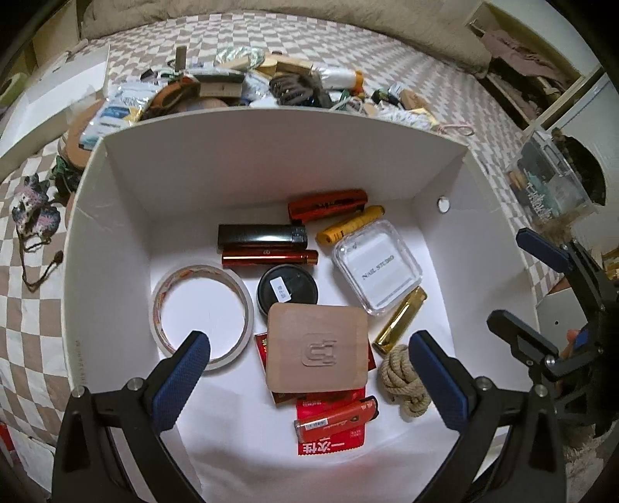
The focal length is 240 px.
What's the range from the camera to pixel (241, 197)?
0.20 m.
Tell me the distance from the viewpoint to pixel (200, 93).
0.21 m.
Which is the far one, pixel (429, 319) or pixel (293, 184)?
Pixel (429, 319).
am i right that pixel (363, 464) is further from camera than pixel (476, 123)
Write 1 for yes and 0 for no.
0
